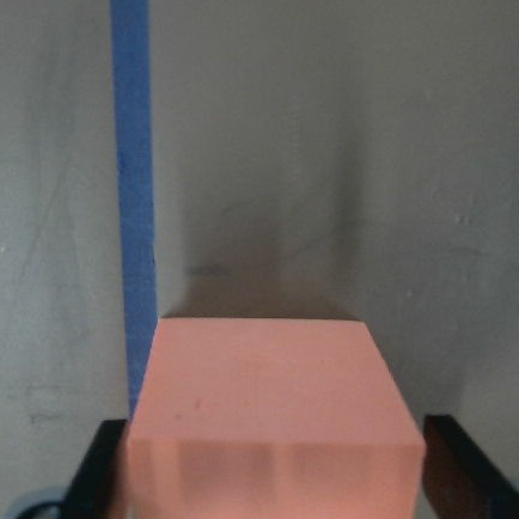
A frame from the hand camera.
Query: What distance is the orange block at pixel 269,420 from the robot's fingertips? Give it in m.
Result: ~0.047m.
